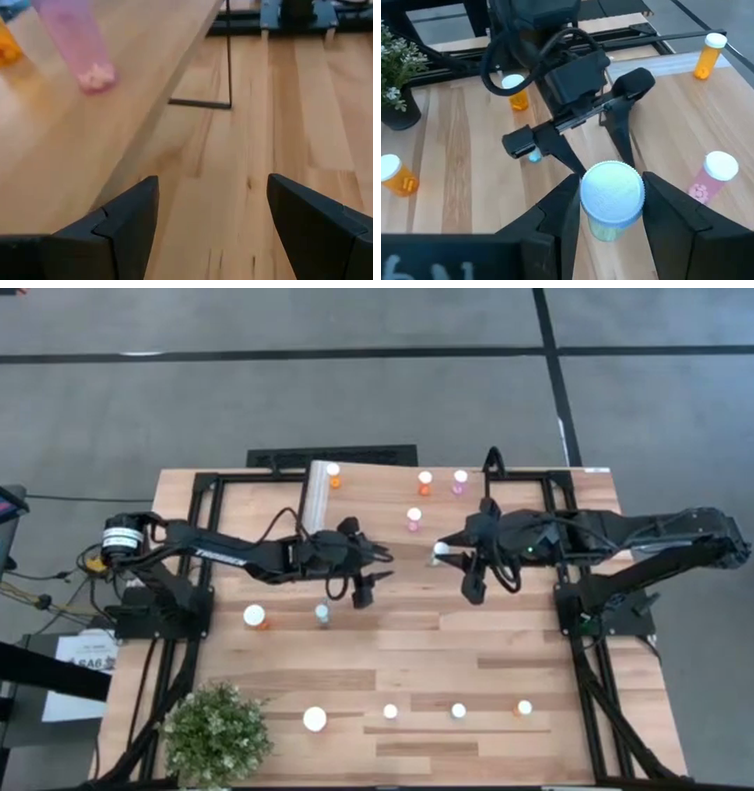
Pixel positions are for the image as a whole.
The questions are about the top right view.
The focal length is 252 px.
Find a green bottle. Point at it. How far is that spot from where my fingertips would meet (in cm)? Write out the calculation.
Where the fingertips would meet: pixel (609, 184), depth: about 10.9 cm
Green bottle: pixel (610, 201), depth: about 9.3 cm
Forward = object depth - fingertip depth = 9.3 - 10.9 = -1.6 cm
Right of the fingertips: about -0.1 cm
Down from the fingertips: about 0.4 cm
Distance = sqrt(forward^2 + right^2 + down^2) = sqrt((-1.6)^2 + (-0.1)^2 + 0.4^2) = 1.7 cm
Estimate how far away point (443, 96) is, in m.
0.571
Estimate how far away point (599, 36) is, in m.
0.685
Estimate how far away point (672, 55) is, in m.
0.408
